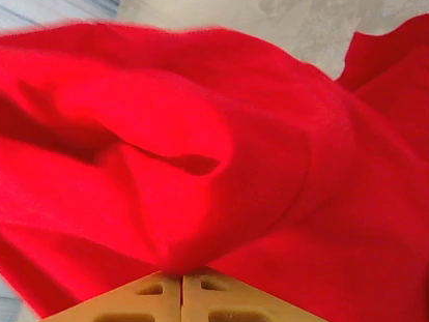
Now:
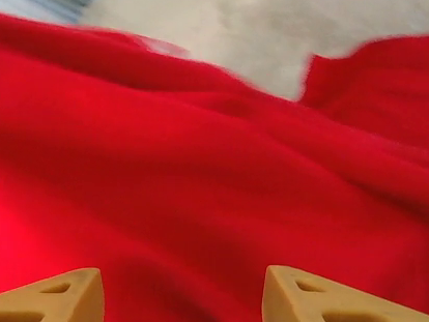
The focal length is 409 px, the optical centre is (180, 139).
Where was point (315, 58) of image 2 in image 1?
[359, 37]
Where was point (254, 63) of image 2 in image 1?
[294, 45]
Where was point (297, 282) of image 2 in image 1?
on the gripper
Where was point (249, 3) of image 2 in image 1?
out of view
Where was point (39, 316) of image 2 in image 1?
on the gripper
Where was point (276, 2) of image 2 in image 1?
out of view
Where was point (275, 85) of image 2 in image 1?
[315, 65]
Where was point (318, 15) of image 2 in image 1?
out of view
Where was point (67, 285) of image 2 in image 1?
on the gripper
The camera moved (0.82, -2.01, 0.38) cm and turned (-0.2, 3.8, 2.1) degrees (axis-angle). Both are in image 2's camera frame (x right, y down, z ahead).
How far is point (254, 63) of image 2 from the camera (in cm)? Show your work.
Same point in image 1: (294, 45)
Lens distortion: small
Corrected for the turn = (294, 45) rotated by (0.2, -3.8, -2.1) degrees = (262, 41)
Shift in y = 41 - 63 = -22 px
Pixels from centre = 41 - 139 = -98 px
Depth = (focal length * move down - pixels from centre * move ahead) / shift = (409 * (-2.01) - (-98) * 0.38) / (-22) = (-822.09 - (-37.24)) / (-22) = -784.85 / (-22) = 35.7 cm
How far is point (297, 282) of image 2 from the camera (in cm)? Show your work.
Same point in image 1: it moves with the camera, so can't triangulate
Estimated depth ≈ 8.2 cm
